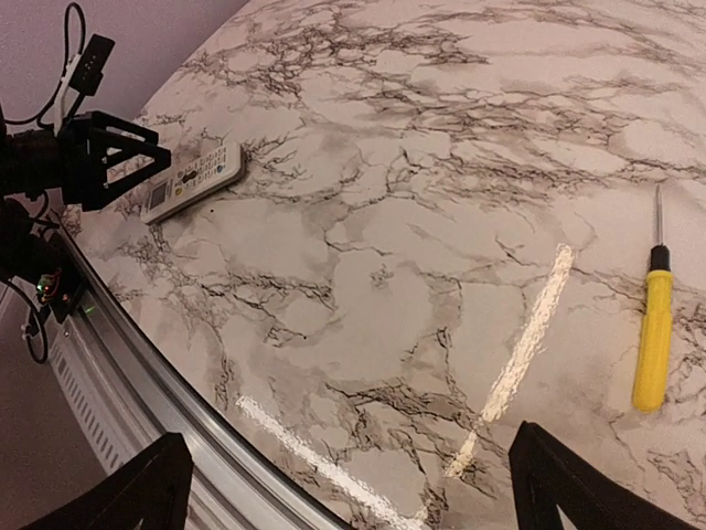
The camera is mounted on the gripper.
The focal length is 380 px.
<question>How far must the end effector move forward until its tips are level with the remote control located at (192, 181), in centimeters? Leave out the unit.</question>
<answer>29.4</answer>
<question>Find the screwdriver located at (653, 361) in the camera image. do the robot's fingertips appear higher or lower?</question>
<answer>lower</answer>
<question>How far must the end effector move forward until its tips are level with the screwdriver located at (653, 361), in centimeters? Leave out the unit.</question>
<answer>5.3</answer>
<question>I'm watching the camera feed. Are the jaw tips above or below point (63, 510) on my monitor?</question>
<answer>above</answer>
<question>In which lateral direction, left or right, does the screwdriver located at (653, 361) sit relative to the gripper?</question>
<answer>right</answer>
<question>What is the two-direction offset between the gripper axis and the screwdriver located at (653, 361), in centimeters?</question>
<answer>right 16.6, down 3.0</answer>
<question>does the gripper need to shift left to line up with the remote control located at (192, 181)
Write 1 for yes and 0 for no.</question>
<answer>1</answer>
